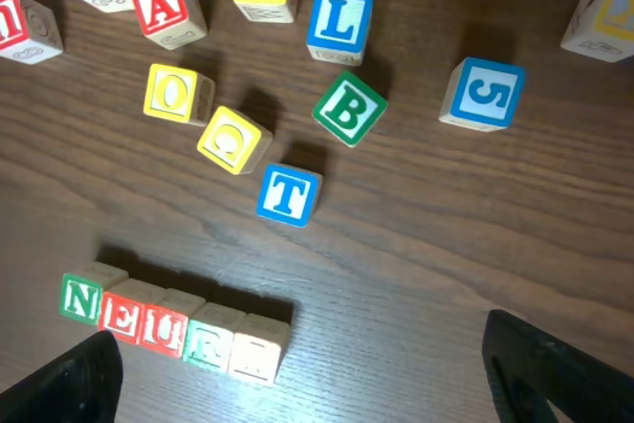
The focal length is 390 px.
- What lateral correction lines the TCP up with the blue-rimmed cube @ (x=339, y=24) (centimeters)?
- right by 2.5 centimetres
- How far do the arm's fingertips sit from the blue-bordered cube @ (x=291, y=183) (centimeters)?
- 13.4 centimetres
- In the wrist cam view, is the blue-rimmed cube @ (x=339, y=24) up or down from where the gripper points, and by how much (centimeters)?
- up by 7.5 centimetres
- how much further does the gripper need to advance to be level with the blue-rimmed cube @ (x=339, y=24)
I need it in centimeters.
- 15.4 centimetres
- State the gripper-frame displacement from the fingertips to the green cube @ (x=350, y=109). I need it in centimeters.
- right by 3.2 centimetres, then up by 3.4 centimetres, then forward by 14.0 centimetres
